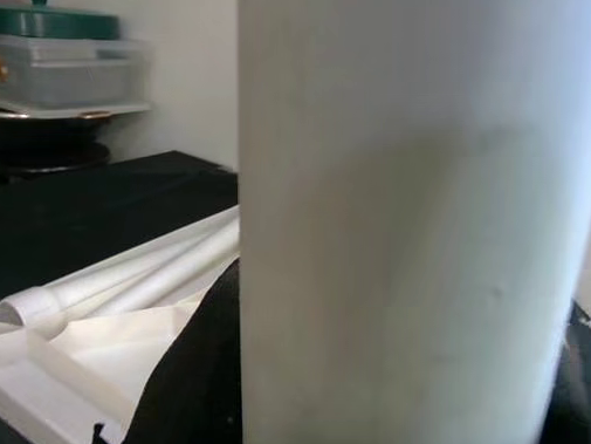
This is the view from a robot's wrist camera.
**Question:** I'm checking: the surface at (390, 142) further than 10 cm from the camera?
A) Yes B) No
**Answer:** B

**Question:** Estimate the distance from the camera to the leg seen at (425, 214). Round it.
**Answer:** 5 cm.

**Question:** Less than 4 cm from the camera: is that where the surface at (588, 209) is?
A) Yes B) No
**Answer:** B

**Question:** How far does the camera sit from the surface at (328, 164)?
A) 2 cm B) 3 cm C) 1 cm D) 5 cm
**Answer:** D

**Question:** Camera distance of the surface at (2, 106)?
A) 47 cm B) 87 cm C) 163 cm
**Answer:** B

**Question:** Which is closer: the surface at (12, 424), the surface at (345, 374)?
A) the surface at (12, 424) B) the surface at (345, 374)
**Answer:** B

